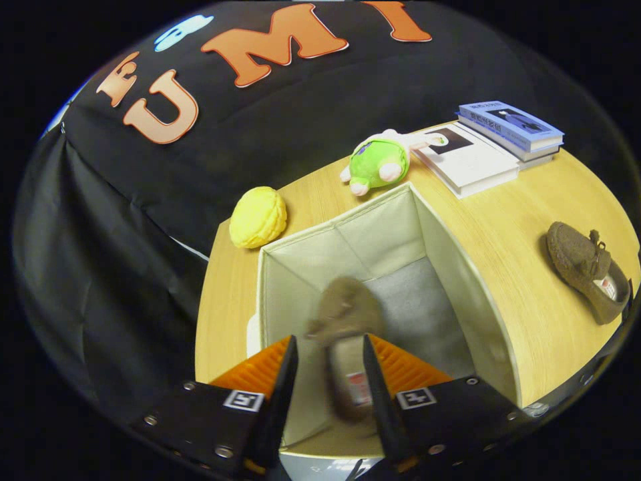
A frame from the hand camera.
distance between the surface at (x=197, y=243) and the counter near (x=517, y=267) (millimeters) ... 1178
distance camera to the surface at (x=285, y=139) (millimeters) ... 629
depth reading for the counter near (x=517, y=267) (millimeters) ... 217
